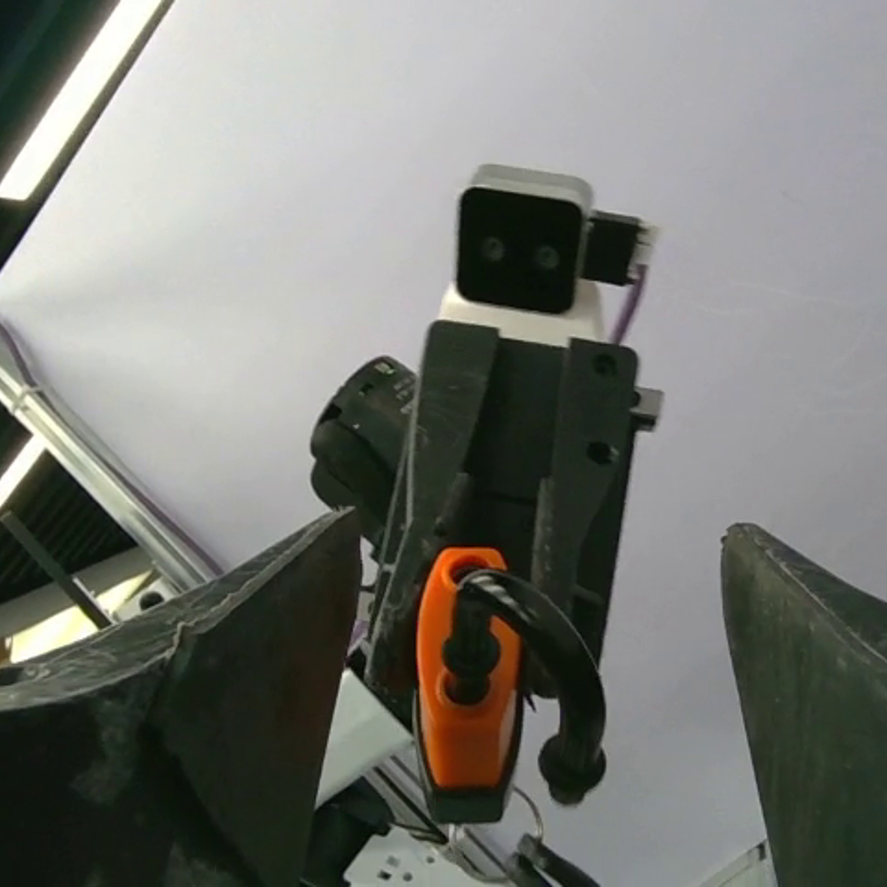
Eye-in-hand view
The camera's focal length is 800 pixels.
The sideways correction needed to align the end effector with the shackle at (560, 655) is five millimetres right.
